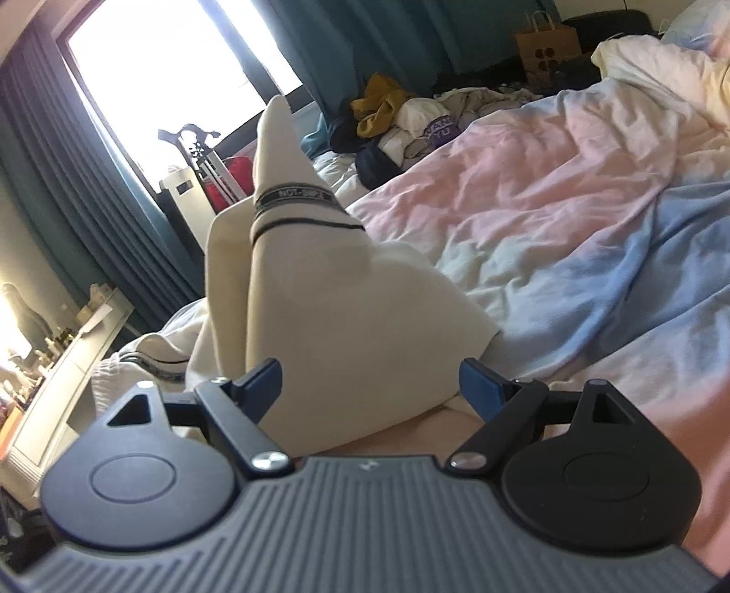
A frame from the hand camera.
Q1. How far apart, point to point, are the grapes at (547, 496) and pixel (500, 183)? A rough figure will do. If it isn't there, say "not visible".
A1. not visible

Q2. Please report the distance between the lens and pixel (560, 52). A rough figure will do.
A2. I'd estimate 104 centimeters.

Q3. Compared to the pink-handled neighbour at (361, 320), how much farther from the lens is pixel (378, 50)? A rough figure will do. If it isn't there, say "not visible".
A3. not visible

